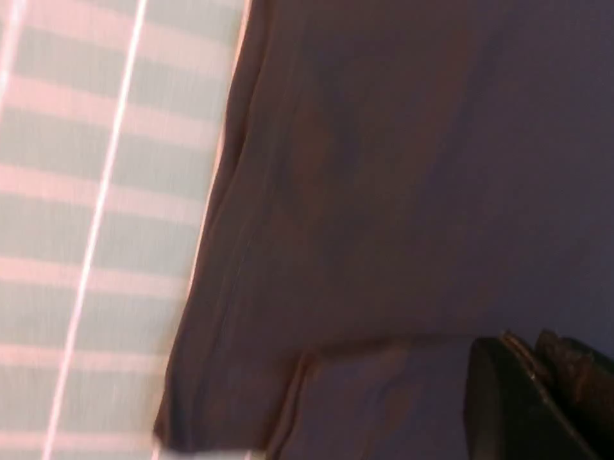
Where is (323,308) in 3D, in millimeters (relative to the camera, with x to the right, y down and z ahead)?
(9, 42, 309)

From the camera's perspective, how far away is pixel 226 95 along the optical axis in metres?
0.278

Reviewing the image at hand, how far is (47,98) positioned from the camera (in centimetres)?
24.4

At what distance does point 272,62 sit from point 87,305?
0.473ft

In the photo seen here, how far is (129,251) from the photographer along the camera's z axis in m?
0.261

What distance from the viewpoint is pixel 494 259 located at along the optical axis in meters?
0.362

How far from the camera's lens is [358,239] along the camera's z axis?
0.315 metres

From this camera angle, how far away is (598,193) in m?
0.400

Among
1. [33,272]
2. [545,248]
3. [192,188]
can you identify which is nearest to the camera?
[33,272]

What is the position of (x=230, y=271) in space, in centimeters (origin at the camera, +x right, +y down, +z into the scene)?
(-3.7, 2.0, 28.3)

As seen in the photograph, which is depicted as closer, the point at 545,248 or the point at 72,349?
the point at 72,349

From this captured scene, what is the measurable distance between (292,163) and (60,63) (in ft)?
0.372

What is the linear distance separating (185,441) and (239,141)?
0.147 meters

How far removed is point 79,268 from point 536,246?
0.277m

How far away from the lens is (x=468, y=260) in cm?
35.2

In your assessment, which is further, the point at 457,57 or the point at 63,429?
the point at 457,57

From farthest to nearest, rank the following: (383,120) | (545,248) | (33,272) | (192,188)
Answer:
(545,248) > (383,120) > (192,188) > (33,272)

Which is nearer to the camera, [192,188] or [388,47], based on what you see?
[192,188]

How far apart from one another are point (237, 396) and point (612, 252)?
0.945ft

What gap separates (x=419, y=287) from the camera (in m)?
0.338

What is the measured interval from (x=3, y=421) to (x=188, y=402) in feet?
0.258

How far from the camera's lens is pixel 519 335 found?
1.243 ft

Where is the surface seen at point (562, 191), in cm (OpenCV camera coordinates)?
(16.8, -2.6, 38.4)
